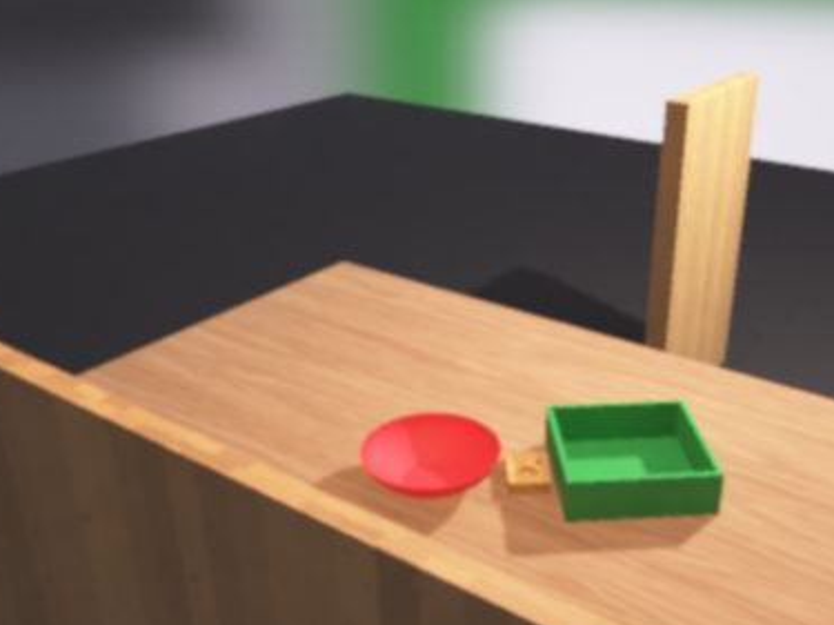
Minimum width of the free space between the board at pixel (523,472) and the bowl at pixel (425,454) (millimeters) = 21
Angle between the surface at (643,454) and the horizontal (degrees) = 0
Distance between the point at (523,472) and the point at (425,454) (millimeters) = 129
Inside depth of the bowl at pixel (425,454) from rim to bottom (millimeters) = 45
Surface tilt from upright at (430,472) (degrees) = 88
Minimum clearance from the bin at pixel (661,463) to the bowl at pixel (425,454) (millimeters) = 65
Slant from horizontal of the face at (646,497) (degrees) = 90
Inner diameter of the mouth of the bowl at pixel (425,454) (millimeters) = 164
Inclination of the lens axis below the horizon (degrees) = 24
